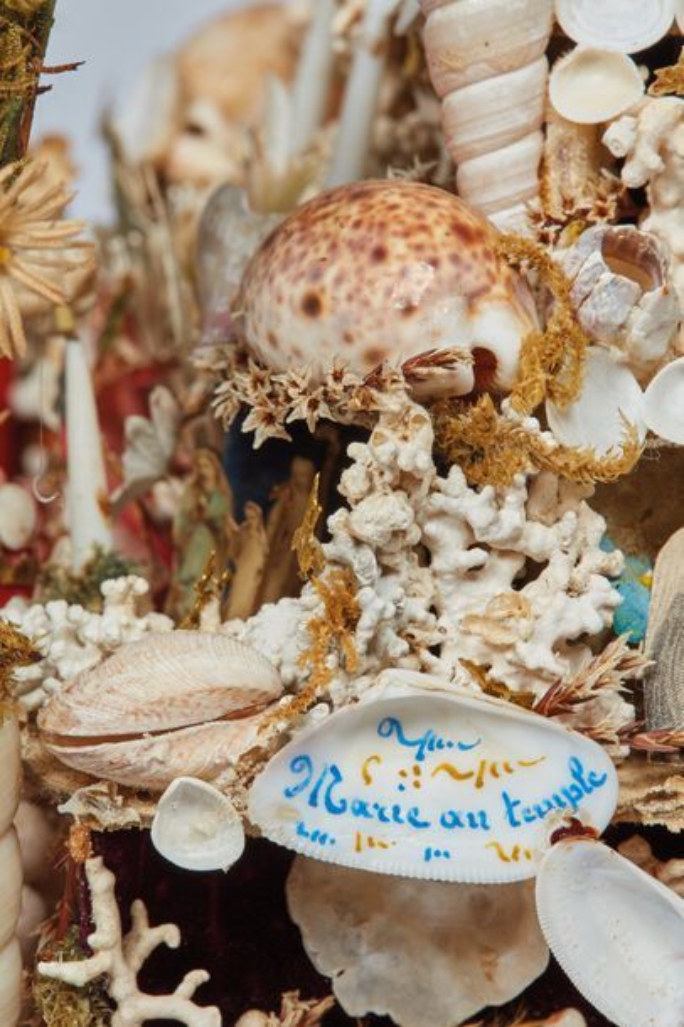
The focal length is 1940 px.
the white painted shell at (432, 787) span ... 6.8 cm.
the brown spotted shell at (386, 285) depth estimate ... 37.9 cm.
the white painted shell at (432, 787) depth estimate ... 36.4 cm.
